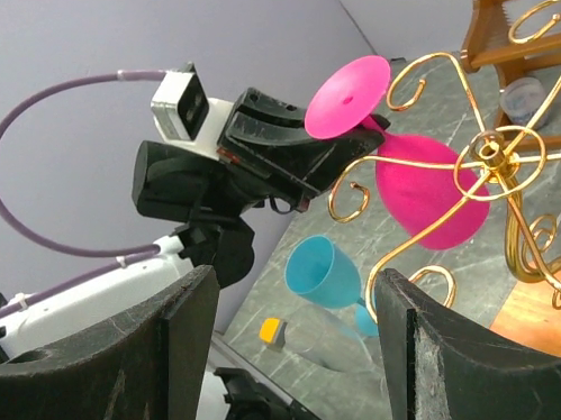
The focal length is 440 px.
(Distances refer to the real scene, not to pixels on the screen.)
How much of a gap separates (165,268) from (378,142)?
0.24 meters

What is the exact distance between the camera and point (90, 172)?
72.3 cm

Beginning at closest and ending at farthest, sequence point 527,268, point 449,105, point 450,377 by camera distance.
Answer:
point 450,377 < point 527,268 < point 449,105

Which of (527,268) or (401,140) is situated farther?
(401,140)

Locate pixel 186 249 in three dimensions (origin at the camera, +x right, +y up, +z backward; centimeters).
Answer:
(-9.3, -4.0, -44.6)

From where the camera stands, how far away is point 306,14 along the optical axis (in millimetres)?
906

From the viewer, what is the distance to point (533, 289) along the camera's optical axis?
1.625 ft

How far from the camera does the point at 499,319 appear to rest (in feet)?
1.65

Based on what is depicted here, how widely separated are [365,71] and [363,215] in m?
0.49

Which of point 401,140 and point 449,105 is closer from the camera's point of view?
point 401,140

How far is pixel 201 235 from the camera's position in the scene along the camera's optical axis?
44.6 centimetres

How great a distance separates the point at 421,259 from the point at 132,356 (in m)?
0.62

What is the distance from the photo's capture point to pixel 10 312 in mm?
416

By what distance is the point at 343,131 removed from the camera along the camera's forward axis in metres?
0.30

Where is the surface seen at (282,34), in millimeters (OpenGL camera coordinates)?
(6, 347, -883)

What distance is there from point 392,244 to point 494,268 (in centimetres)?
17.5

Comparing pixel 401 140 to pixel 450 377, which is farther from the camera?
pixel 401 140

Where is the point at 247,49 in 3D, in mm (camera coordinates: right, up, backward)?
(-60, 300, -844)

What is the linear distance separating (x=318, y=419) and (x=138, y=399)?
1.987ft

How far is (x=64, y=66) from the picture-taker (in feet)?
2.24

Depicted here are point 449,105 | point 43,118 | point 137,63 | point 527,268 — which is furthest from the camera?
point 449,105

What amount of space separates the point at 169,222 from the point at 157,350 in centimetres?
73.4

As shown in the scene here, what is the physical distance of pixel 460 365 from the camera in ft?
0.22
